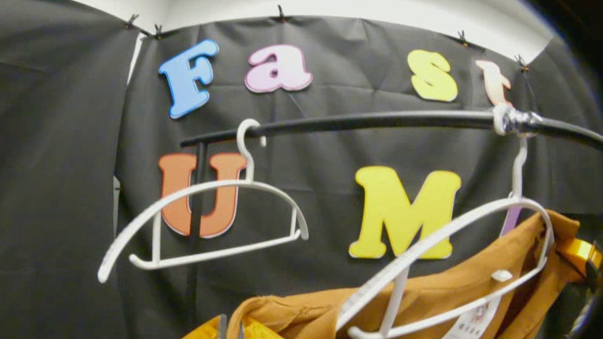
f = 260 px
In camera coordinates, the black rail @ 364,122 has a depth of 244 millimetres.
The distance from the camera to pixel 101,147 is 661 millimetres.
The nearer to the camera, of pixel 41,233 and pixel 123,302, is pixel 41,233.
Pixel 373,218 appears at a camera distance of 673 millimetres.
